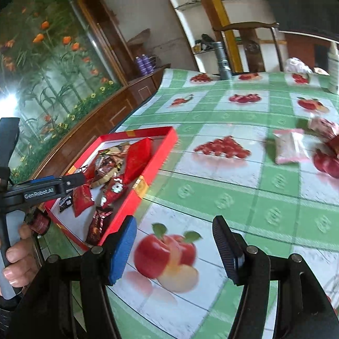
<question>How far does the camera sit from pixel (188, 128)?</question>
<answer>0.338 m</answer>
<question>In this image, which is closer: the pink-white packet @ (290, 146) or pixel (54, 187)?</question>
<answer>Pixel (54, 187)</answer>
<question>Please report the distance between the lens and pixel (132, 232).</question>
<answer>0.107 m</answer>
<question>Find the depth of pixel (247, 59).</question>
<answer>0.791 m</answer>
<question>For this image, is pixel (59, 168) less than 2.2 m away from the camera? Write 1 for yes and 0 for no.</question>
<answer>1</answer>
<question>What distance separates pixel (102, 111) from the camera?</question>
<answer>1.144 m</answer>
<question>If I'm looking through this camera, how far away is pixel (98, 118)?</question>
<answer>1.115 m</answer>
